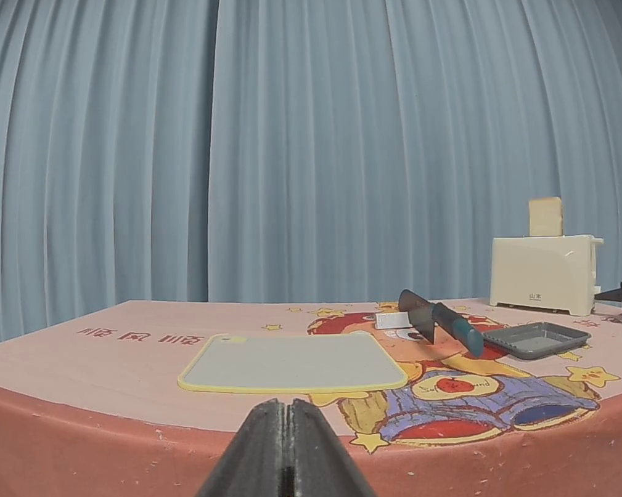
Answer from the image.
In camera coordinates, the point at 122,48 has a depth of 4.0 feet.
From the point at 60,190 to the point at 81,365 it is 4.5 feet.
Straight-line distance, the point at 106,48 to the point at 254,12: 2.5 feet.
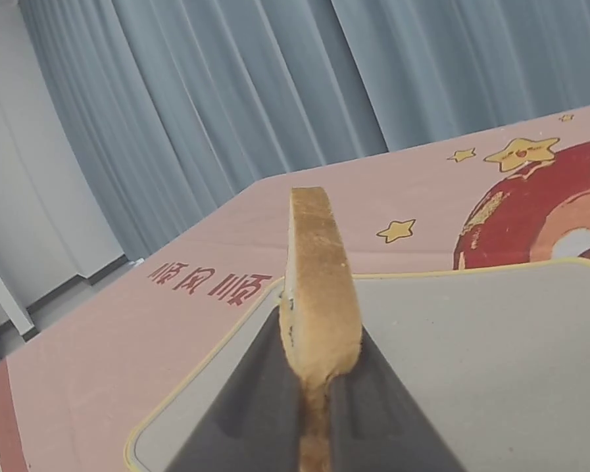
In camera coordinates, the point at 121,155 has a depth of 7.2 feet.
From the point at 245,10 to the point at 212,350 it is 3.8 feet.
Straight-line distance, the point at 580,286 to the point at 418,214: 0.6 feet.
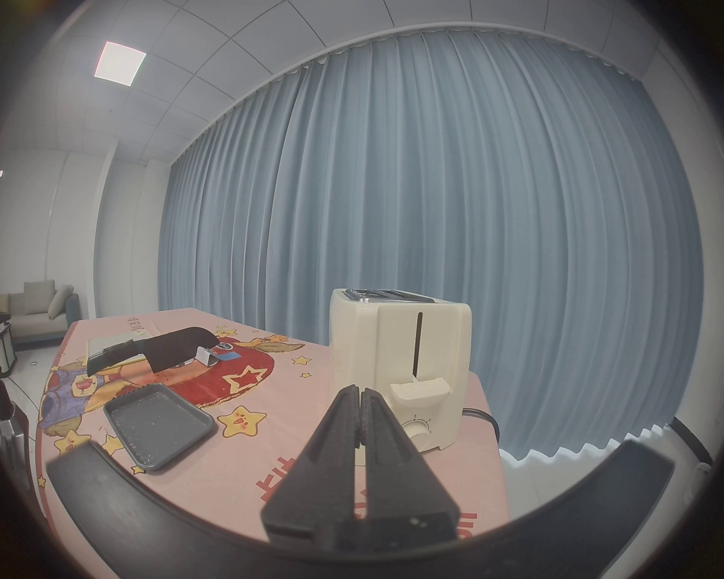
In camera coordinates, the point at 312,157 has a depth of 3.5 feet.
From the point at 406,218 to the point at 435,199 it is 0.6 feet.
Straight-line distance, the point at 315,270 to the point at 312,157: 2.4 feet.
